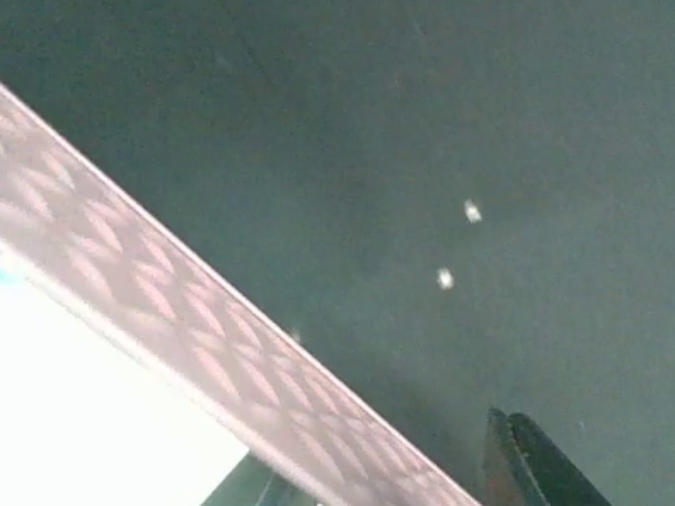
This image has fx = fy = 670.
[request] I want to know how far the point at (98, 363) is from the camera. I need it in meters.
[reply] 0.112 m.
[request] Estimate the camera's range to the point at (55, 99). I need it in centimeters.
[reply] 10.3 cm.
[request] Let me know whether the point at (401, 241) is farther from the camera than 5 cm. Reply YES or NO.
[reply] YES.
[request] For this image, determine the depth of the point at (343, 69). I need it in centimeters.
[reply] 11.1 cm.
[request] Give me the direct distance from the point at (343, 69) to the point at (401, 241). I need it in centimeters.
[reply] 3.3 cm.
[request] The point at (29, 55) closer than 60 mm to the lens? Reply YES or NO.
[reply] NO.
